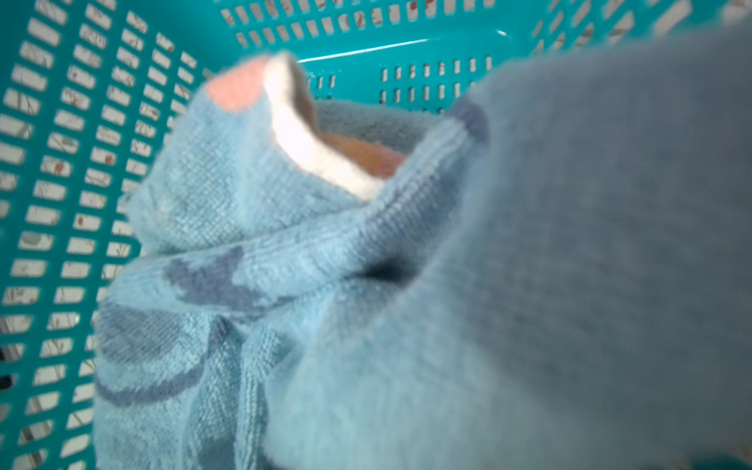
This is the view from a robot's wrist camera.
how far should the hand go to the side and up or down to be in front of the teal basket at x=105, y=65
Tell me briefly.
Shift it 14.0 centimeters left and 9.8 centimeters up.
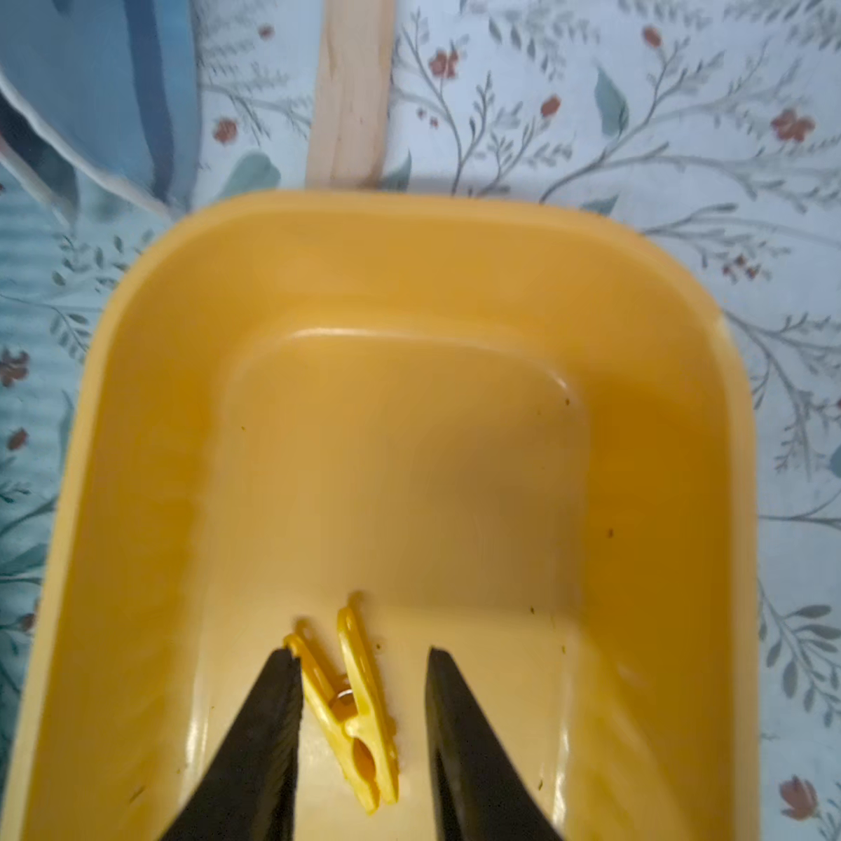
how far should the hand go to the side and up or down to be in front of the yellow clothespin
Tell me briefly.
Shift it 0.5 centimeters left and 6.8 centimeters down.
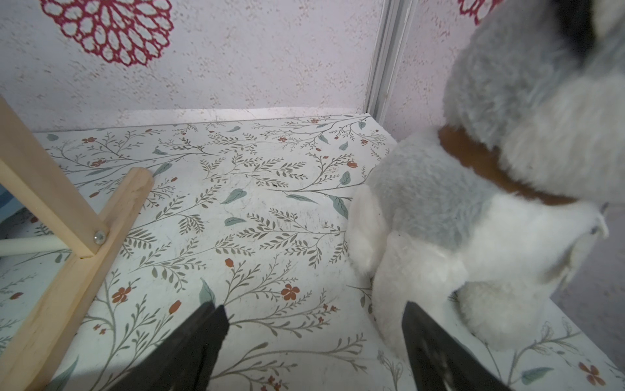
how far should the hand go to the side and up or down to be in front of the plush husky
Tell me briefly.
Shift it 8.3 centimeters right and 2.9 centimeters up.
